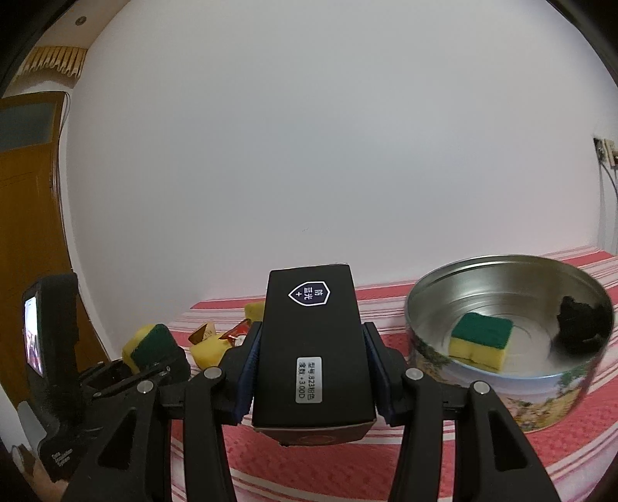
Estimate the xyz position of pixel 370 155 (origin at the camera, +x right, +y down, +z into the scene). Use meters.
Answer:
(0.117, -0.206, 0.412)

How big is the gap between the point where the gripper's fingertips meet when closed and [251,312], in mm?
214

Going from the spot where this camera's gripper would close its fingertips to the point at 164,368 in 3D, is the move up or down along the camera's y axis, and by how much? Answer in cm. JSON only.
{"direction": "down", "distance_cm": 4.6}

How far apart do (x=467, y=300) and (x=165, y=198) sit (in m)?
0.73

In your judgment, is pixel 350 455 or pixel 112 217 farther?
pixel 112 217

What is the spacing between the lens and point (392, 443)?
14.2cm

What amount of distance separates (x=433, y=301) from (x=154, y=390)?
299 millimetres

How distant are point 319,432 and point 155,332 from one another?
160 millimetres

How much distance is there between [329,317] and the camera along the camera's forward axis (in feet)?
0.36

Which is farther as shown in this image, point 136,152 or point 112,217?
point 112,217

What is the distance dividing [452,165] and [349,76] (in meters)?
0.27

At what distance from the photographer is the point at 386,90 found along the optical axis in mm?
359

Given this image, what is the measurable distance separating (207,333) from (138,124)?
0.72 meters

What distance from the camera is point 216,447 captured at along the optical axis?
0.145 feet

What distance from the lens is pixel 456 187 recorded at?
15.15 inches

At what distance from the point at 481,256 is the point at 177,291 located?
2.511 ft

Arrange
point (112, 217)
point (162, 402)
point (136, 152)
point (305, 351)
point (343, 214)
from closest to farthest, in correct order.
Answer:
point (162, 402), point (305, 351), point (343, 214), point (136, 152), point (112, 217)

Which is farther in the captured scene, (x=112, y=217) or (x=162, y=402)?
(x=112, y=217)

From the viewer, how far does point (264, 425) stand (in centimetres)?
7.1

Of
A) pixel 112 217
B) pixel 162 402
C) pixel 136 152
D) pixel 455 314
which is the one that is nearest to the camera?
pixel 162 402

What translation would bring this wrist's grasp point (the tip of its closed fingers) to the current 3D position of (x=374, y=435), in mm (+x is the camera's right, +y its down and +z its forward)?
(54, 108, 26)

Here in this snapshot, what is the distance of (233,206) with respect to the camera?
0.52 metres

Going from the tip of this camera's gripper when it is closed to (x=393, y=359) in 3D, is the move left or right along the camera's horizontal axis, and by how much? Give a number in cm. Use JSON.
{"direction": "right", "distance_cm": 3.2}

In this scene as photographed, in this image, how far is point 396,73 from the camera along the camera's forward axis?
1.111 feet

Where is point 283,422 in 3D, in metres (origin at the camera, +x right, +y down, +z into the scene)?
(-0.009, 0.057, 0.071)

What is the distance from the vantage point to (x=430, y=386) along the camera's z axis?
0.213 feet

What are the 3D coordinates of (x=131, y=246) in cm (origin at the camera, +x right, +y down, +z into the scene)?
(-62.8, -5.7, 67.1)
